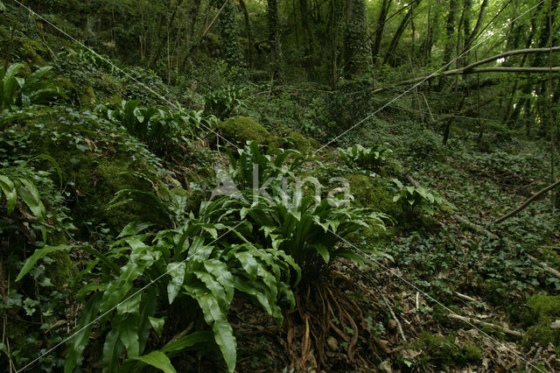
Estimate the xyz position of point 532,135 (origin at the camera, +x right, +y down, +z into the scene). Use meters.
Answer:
(7.96, -1.61, 8.77)

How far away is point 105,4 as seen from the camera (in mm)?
8227

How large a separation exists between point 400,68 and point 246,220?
6.75 meters

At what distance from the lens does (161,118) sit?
3.26m

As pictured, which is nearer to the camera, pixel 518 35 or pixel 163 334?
pixel 163 334

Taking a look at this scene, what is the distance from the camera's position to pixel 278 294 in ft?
6.42

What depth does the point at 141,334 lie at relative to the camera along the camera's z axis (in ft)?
4.55

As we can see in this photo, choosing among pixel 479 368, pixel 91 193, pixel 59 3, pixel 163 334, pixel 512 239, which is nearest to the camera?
pixel 163 334

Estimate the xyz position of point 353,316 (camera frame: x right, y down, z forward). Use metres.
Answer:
(0.56, 1.00, 2.15)

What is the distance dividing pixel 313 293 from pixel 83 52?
606 centimetres

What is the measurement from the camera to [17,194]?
162cm

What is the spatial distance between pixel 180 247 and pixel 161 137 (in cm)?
211

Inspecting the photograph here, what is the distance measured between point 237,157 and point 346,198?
7.58ft

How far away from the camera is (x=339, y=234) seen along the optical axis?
7.20 feet

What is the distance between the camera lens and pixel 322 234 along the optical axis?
214cm

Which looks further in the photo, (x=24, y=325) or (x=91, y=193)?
(x=91, y=193)

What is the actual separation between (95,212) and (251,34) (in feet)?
35.9

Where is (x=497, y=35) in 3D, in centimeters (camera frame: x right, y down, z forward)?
(594, -412, 760)

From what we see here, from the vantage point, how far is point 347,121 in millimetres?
6645

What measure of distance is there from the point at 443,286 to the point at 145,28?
9.02 m

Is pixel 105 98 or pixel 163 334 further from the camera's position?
pixel 105 98

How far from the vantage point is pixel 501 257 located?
2926 millimetres

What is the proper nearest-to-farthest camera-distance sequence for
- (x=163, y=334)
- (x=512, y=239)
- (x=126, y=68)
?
(x=163, y=334) → (x=512, y=239) → (x=126, y=68)
